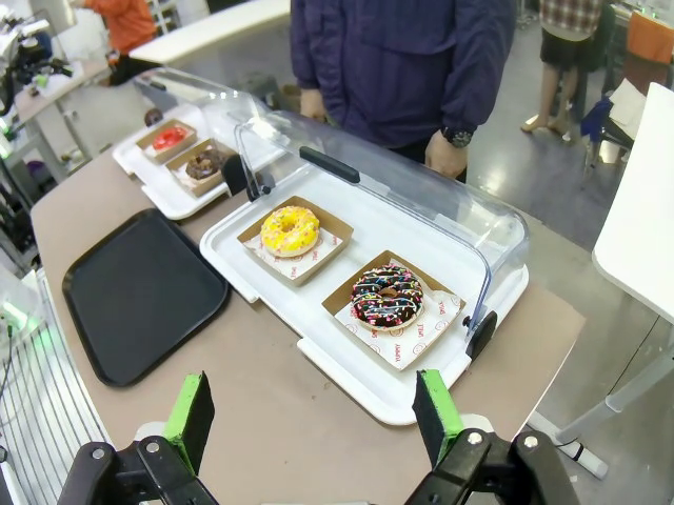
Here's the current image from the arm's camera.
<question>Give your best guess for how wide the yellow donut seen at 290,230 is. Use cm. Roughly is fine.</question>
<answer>10 cm</answer>
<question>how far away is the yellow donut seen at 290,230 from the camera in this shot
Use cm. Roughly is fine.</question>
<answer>Approximately 59 cm.</answer>
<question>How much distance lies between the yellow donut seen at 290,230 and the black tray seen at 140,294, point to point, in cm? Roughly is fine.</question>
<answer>Close to 28 cm.</answer>
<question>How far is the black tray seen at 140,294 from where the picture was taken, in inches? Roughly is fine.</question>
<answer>23 in from the camera.</answer>
